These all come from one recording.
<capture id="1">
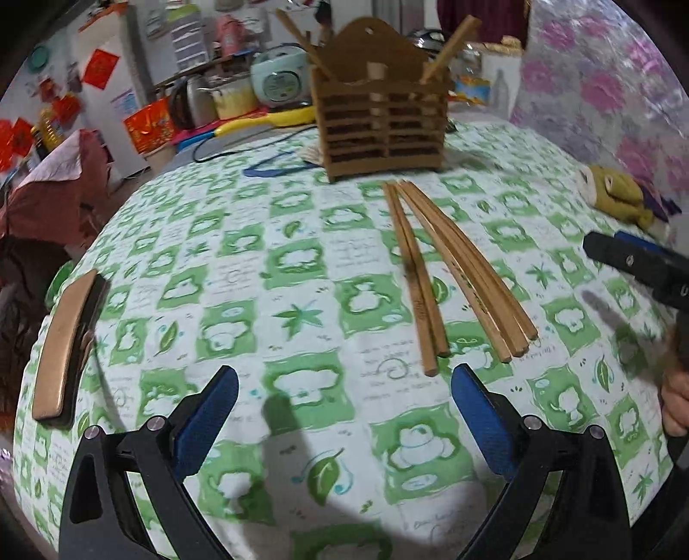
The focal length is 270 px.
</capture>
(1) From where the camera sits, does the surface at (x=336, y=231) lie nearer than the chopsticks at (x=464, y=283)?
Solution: nope
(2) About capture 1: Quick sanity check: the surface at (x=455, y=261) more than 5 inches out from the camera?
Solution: yep
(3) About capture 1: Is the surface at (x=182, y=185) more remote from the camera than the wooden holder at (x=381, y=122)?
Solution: yep
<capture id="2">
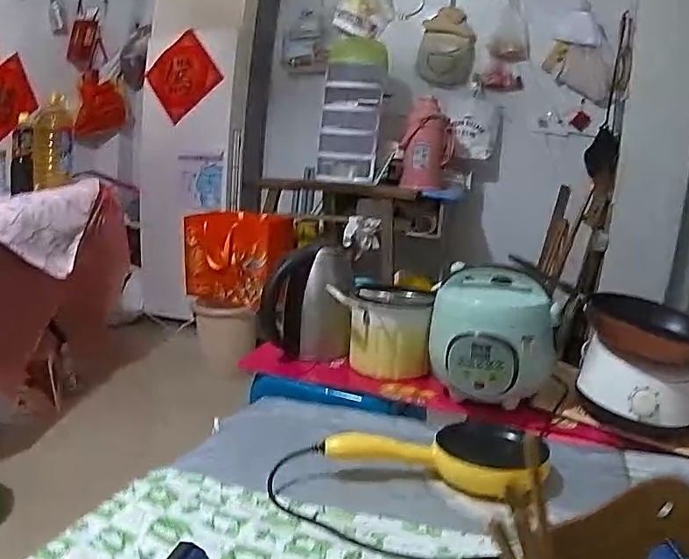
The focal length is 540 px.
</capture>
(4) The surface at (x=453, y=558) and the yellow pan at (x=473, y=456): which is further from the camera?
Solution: Farther: the yellow pan at (x=473, y=456)
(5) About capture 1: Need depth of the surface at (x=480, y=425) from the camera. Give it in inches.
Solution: It's 3.1 inches away.
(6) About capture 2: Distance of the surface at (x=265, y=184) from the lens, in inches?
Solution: The surface at (x=265, y=184) sits about 87.4 inches away.
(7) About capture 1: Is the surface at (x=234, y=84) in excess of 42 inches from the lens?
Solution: nope
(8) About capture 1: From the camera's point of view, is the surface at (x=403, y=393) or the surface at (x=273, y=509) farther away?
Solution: The farther one is the surface at (x=403, y=393).
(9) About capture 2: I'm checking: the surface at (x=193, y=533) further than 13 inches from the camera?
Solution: yep
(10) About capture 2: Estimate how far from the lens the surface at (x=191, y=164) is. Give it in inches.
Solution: Roughly 94.0 inches.
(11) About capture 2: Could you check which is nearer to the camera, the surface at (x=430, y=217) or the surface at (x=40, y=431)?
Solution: That's the surface at (x=40, y=431).
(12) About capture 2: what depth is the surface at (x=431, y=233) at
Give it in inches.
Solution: About 83.2 inches.
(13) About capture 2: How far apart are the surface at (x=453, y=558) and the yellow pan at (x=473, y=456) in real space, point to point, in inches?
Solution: Around 6.7 inches.
